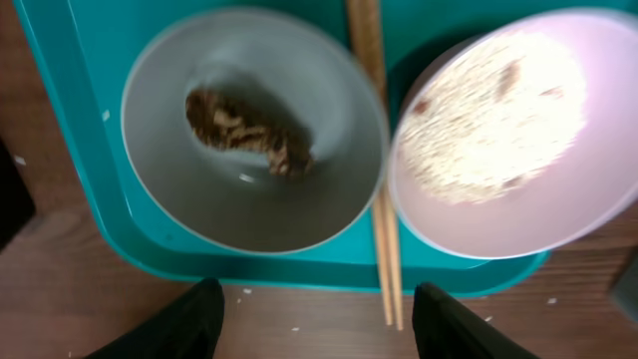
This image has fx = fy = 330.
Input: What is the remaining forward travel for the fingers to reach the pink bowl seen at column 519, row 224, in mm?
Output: The pink bowl seen at column 519, row 224: 83 millimetres.
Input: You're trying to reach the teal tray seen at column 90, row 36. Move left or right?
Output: Hmm, left.
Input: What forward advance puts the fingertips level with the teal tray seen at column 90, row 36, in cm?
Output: Estimated 11.6 centimetres.
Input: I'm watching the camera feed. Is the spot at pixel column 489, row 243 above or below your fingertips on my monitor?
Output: In the shot, the spot at pixel column 489, row 243 is above the fingertips.
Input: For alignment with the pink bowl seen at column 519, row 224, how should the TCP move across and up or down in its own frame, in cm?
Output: Move 11.5 centimetres right and 3.1 centimetres down.
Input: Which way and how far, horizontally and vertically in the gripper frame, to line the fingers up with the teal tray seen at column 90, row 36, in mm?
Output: It's 122 millimetres left and 66 millimetres up in the gripper's frame.
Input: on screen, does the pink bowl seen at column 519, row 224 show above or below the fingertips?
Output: The pink bowl seen at column 519, row 224 appears above the fingertips in the camera image.
